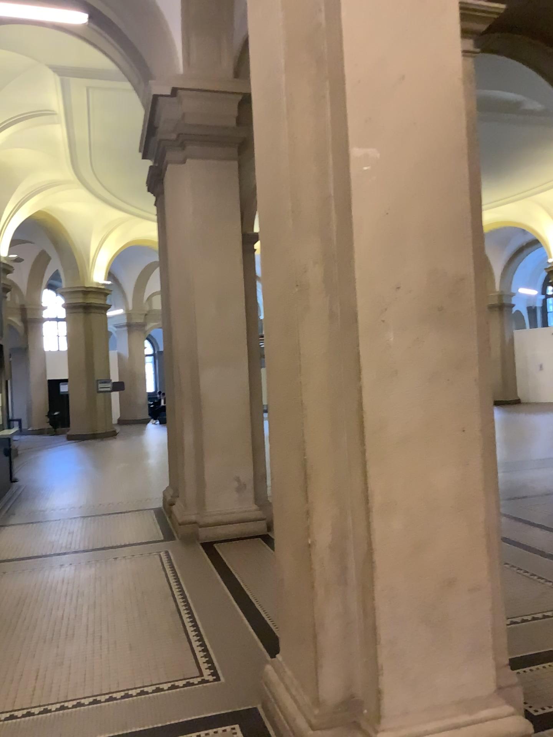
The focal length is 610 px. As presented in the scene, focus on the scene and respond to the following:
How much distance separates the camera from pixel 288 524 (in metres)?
2.74

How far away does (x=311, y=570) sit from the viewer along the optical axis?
254 cm

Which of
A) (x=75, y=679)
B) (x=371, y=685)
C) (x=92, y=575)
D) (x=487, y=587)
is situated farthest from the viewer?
(x=92, y=575)

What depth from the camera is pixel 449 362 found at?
2.47 meters

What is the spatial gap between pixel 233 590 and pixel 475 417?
113 inches

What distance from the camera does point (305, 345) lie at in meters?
2.57

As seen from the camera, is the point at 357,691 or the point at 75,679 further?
the point at 75,679

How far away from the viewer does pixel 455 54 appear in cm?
255

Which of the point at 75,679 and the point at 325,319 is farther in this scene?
the point at 75,679

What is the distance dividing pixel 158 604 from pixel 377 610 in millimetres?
2497

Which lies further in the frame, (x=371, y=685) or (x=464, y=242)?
(x=464, y=242)

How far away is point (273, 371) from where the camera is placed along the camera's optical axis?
2.70m

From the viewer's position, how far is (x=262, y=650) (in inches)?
146

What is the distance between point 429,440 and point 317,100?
1.47 m

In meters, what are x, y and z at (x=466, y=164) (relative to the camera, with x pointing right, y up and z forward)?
(0.81, 0.83, 2.59)

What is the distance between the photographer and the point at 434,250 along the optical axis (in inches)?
97.4

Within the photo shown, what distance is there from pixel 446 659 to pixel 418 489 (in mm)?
687

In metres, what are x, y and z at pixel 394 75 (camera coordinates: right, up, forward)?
(0.48, 1.15, 2.45)

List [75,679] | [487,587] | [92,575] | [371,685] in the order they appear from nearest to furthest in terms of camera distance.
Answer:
[371,685], [487,587], [75,679], [92,575]

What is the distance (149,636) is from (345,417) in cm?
233

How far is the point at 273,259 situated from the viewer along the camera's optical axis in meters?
2.64

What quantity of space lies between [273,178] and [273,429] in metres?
1.10

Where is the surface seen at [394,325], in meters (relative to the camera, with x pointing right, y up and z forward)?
(0.47, 0.14, 2.41)
